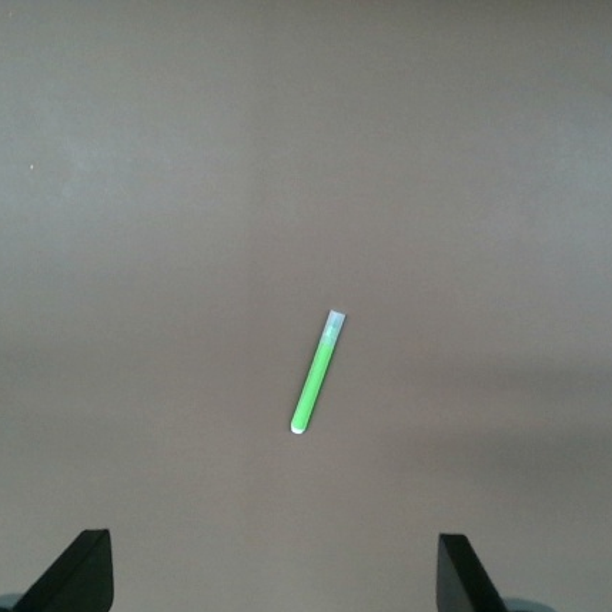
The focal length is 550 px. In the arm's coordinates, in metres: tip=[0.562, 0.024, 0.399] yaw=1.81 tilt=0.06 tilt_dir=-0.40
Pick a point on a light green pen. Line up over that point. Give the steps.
Light green pen: pixel (334, 321)
Where the gripper would land: (316, 339)
Offset right in the image ≈ 0.018 m
Offset up in the image ≈ 0.019 m
Image right, in the arm's axes = (cos(yaw), sin(yaw)) = (cos(1.81), sin(1.81)) = (-0.237, 0.972)
Image up, in the arm's axes = (-sin(yaw), cos(yaw)) = (-0.972, -0.237)
Move = offset right × image right + offset up × image up = 0.018 × (-0.237, 0.972) + 0.019 × (-0.972, -0.237) = (-0.023, 0.013) m
Goal = tip + move = (0.562, 0.024) + (-0.023, 0.013) = (0.539, 0.037) m
Distance to move = √((-0.023)² + 0.013²) = 0.026 m
Lined up to begin with (within 0.02 m)? 0.026 ≥ 0.02, so no
